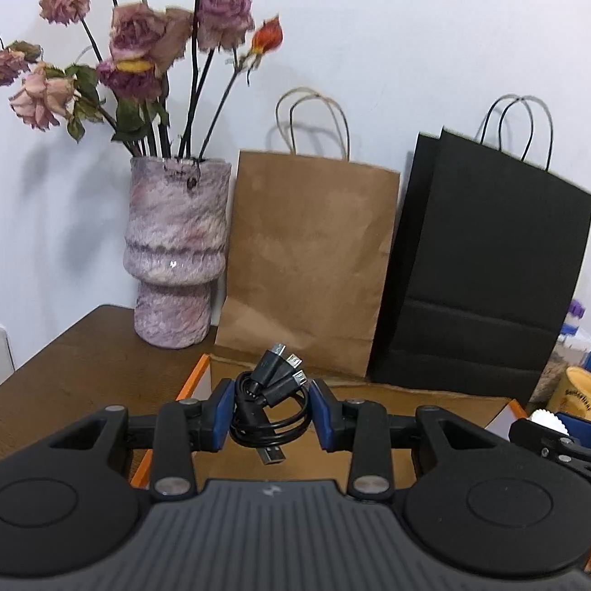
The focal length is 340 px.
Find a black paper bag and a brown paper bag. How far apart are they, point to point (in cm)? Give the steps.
Black paper bag: pixel (491, 238), depth ≈ 32.6 cm
Brown paper bag: pixel (311, 222), depth ≈ 39.7 cm
Gap across the image ≈ 20.4 cm
Depth gap = 39.7 - 32.6 = 7.1 cm
Total distance = √(gap across the image² + depth gap²) = √(20.4² + 7.1²) = 21.6 cm
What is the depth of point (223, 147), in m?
0.432
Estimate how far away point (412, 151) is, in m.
0.399
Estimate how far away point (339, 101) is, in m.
0.390
